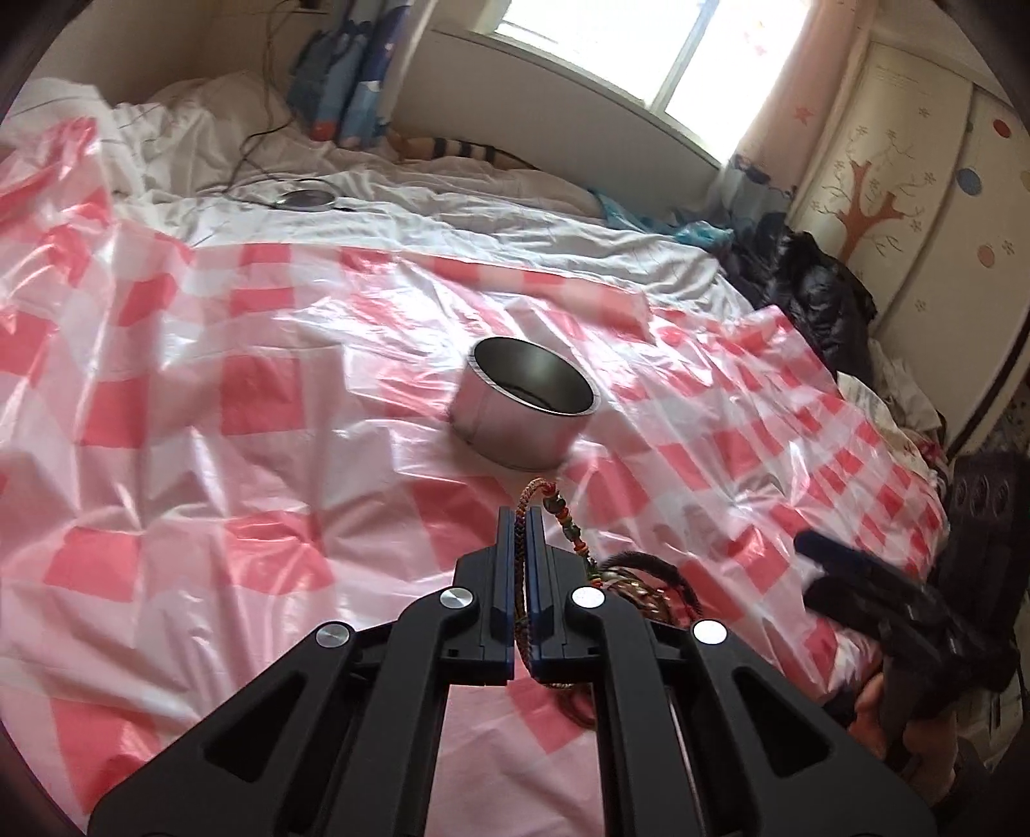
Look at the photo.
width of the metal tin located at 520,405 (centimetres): 8.5
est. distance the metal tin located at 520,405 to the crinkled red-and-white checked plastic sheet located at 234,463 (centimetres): 17.5
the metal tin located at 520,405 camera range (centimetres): 23.9
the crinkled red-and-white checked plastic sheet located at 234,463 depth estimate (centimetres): 18.6
